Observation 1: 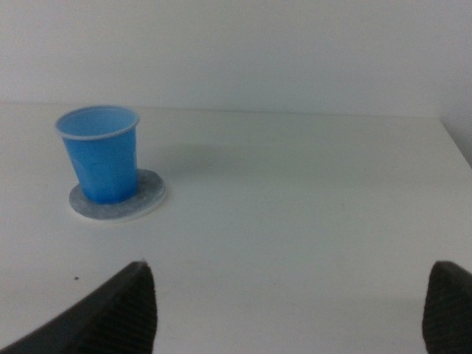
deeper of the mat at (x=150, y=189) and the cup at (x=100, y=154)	The mat
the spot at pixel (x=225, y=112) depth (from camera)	63.5 centimetres
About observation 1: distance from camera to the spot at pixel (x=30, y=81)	64.3 centimetres
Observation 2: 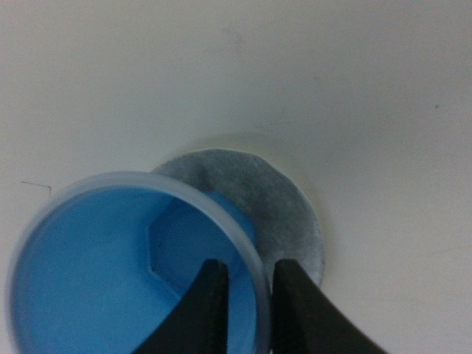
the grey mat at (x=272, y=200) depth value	18.1 centimetres
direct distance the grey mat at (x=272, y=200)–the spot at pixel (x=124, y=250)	6.2 centimetres
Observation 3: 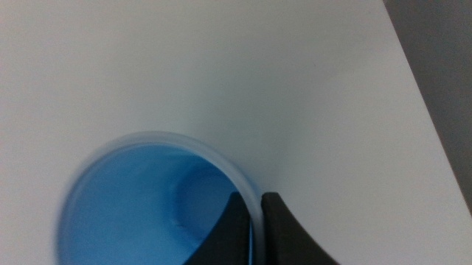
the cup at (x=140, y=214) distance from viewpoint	16.4 centimetres
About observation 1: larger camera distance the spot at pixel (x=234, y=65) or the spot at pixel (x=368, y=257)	The spot at pixel (x=234, y=65)
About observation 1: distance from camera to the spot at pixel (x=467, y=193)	44.5 centimetres
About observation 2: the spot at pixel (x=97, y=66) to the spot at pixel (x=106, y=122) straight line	2.4 centimetres
